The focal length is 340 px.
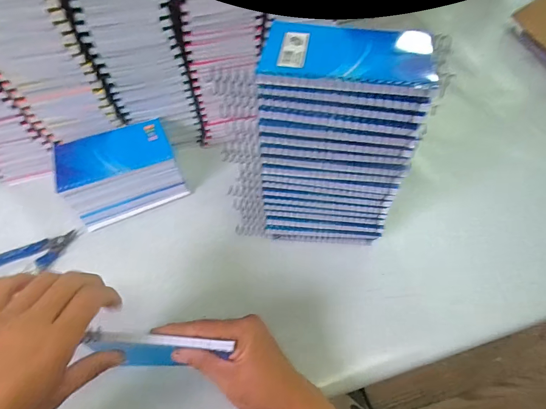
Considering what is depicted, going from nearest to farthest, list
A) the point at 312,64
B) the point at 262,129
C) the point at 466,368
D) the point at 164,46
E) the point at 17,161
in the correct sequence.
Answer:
1. the point at 312,64
2. the point at 262,129
3. the point at 164,46
4. the point at 17,161
5. the point at 466,368

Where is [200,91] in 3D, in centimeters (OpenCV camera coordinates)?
(-9.4, -14.7, 43.7)

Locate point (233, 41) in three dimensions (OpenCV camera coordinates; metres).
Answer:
(-0.047, -0.193, 0.400)

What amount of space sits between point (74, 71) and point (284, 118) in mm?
256

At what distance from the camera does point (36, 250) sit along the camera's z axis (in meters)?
0.402

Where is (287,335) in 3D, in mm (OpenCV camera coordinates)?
(15, 137, 352)

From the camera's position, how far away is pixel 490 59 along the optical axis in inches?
26.20

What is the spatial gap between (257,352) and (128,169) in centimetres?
25.2

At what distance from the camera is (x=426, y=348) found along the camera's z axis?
1.115 feet

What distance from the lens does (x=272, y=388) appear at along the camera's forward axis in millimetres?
274

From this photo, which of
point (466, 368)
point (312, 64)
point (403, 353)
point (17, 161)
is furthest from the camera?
point (466, 368)

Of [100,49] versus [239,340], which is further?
[100,49]

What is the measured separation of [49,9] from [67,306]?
0.276 meters

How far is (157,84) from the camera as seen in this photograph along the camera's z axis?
0.407m

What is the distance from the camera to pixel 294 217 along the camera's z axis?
36.7 cm

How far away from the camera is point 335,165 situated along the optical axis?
0.983ft

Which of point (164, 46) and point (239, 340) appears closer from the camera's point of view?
point (239, 340)

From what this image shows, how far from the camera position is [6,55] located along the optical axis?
0.338 meters

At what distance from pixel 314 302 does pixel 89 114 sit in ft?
1.146

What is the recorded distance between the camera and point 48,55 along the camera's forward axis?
1.148 ft

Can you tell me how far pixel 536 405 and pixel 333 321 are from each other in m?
0.835

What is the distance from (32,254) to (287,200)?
0.310 metres

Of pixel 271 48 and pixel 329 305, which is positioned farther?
pixel 329 305
